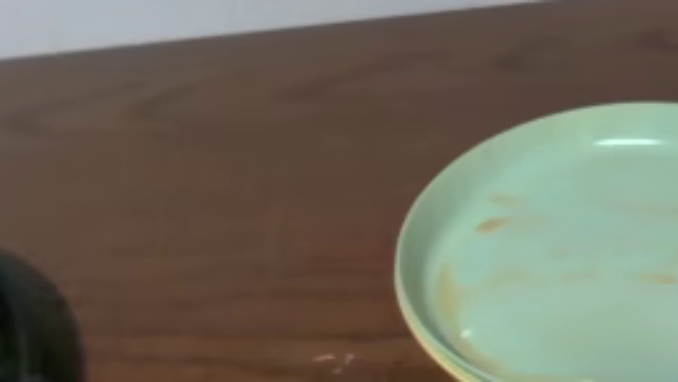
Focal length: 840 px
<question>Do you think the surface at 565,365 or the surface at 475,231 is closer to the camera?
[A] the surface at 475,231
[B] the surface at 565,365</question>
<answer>[B] the surface at 565,365</answer>
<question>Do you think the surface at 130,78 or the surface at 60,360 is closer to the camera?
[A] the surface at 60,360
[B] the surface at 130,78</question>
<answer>[A] the surface at 60,360</answer>
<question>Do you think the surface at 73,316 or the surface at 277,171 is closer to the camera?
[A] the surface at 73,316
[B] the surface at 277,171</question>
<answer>[A] the surface at 73,316</answer>
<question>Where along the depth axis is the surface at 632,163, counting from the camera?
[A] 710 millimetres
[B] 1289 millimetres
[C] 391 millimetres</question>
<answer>[C] 391 millimetres</answer>
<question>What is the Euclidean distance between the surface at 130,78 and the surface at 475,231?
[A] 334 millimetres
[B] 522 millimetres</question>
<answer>[A] 334 millimetres</answer>
